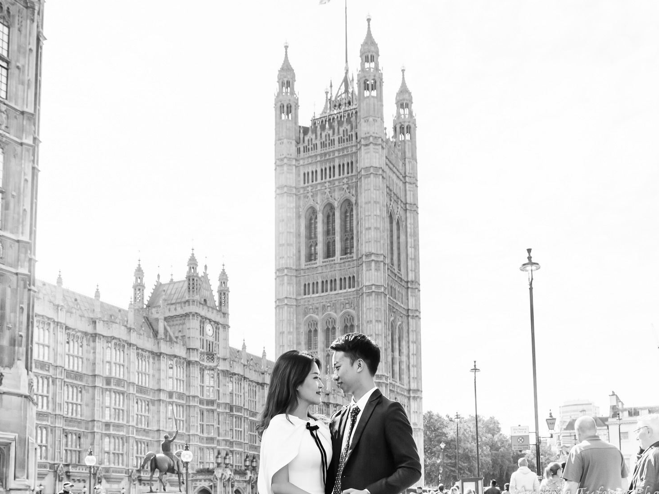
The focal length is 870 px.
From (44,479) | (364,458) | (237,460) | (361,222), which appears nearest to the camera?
(364,458)

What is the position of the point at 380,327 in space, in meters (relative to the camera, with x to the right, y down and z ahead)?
(4.48, 7.03, 76.13)

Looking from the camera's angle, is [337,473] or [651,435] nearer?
[337,473]

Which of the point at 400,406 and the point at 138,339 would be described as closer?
the point at 400,406

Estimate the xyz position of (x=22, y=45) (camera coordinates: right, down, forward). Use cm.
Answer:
(-754, -494, 2142)

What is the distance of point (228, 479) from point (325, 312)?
24.7m

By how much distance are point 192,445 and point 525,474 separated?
139ft

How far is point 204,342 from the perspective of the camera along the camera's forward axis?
195ft

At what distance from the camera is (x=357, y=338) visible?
491 centimetres

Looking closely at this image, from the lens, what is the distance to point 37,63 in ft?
73.5

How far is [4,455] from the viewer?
19279 millimetres

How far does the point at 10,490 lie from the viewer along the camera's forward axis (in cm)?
1926

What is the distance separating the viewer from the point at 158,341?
5397 centimetres

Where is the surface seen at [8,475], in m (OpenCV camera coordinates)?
(-7.03, 5.01, 19.07)

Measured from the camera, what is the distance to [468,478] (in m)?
41.9

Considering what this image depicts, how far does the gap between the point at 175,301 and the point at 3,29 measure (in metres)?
40.3

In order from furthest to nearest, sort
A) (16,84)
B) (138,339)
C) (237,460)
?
(237,460), (138,339), (16,84)

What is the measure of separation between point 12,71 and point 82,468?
29353mm

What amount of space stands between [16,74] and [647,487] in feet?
60.3

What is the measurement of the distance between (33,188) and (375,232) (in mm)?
58215

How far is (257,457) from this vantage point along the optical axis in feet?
211

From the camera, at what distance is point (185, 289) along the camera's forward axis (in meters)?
61.1

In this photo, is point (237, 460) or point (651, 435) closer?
point (651, 435)
